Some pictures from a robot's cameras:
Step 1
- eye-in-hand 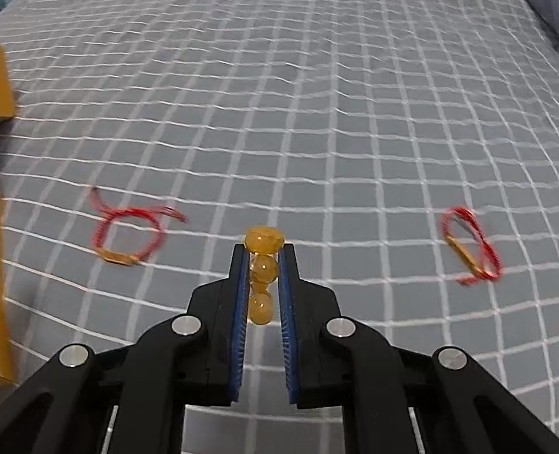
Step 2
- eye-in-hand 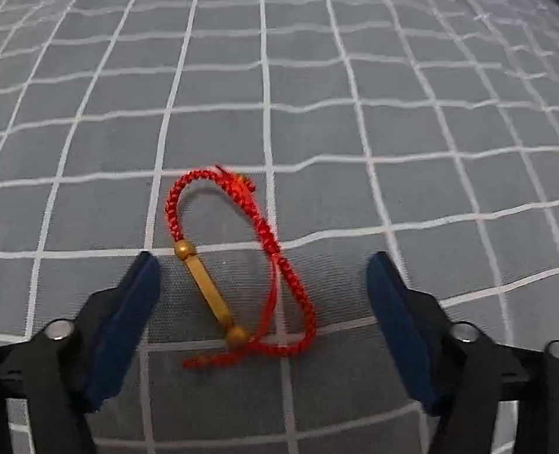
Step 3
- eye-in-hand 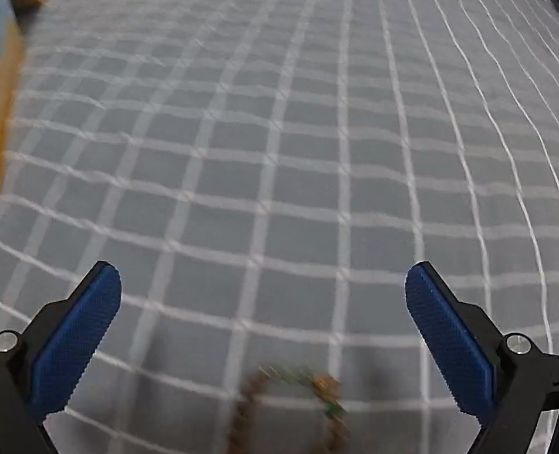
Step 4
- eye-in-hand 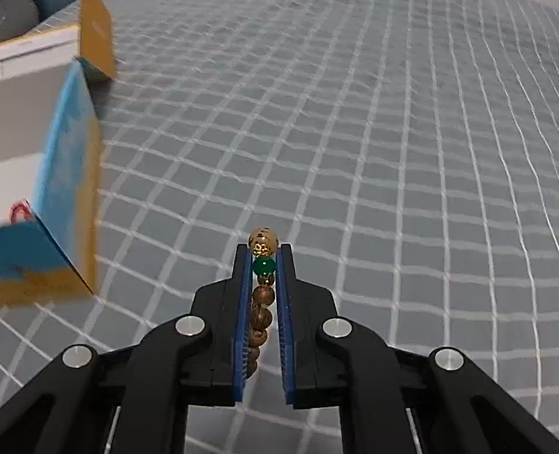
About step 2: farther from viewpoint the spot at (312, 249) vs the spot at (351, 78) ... the spot at (351, 78)
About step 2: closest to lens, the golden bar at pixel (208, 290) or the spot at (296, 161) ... the golden bar at pixel (208, 290)
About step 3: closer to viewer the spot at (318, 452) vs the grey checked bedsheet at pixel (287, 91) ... the spot at (318, 452)
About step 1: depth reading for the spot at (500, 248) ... 301 millimeters
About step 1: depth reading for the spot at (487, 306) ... 268 millimeters
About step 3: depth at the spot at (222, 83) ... 283 millimeters
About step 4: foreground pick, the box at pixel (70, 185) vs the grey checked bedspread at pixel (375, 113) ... the box
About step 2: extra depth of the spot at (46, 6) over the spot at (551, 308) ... 71 millimeters
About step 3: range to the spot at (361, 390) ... 167 millimeters
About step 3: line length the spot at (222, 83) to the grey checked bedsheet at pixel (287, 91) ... 56 millimeters
